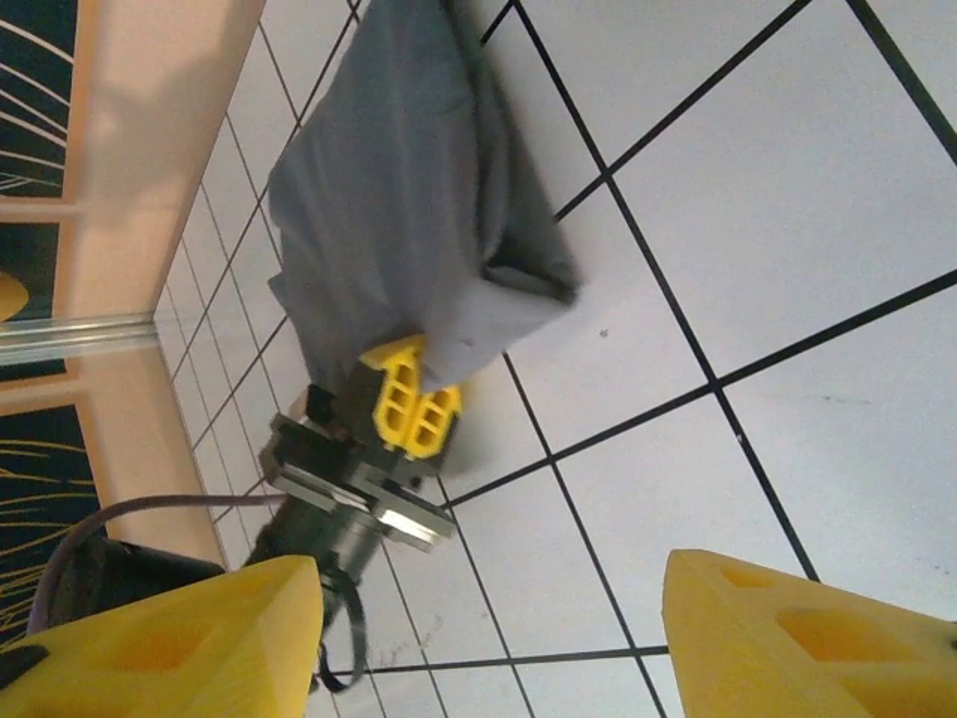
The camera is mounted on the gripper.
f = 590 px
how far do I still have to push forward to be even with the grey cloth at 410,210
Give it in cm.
Roughly 23.0 centimeters.
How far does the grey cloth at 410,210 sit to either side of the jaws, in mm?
Left by 37 millimeters.
